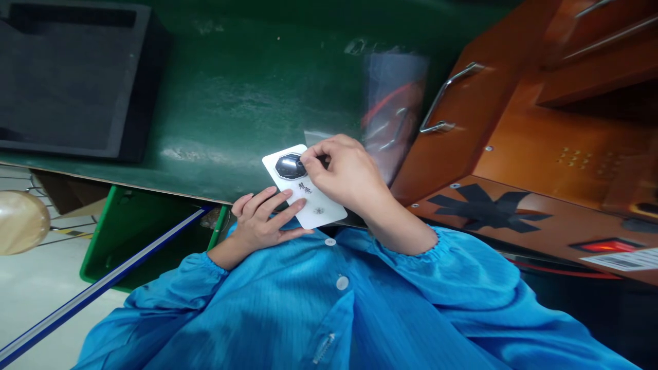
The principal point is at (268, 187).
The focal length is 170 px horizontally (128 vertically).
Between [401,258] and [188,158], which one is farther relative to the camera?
[188,158]

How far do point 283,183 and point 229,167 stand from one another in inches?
3.62

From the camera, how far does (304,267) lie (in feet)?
0.77

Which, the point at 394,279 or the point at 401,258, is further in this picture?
the point at 394,279

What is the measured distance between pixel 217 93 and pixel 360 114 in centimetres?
23.2

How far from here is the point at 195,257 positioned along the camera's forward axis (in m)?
0.31

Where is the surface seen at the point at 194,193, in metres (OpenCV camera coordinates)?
(-0.119, 0.013, 0.264)

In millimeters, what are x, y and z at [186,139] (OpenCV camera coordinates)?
(-131, -101, 263)

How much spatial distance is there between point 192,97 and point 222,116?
6.7 cm

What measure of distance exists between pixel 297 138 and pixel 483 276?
283 mm

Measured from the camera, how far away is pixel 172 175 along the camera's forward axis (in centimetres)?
26.4

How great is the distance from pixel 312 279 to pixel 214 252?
17.3 cm

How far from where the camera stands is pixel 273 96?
10.33 inches

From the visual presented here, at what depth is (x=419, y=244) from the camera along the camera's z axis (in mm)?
169

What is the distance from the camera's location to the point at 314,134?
25.7 cm

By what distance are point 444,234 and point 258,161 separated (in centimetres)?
26.2

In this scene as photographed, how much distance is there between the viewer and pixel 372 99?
258 mm

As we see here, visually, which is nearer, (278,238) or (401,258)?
(401,258)

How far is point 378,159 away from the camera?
29.2 cm

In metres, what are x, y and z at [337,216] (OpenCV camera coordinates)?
(0.107, 0.062, 0.259)

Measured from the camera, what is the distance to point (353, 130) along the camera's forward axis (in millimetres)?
259
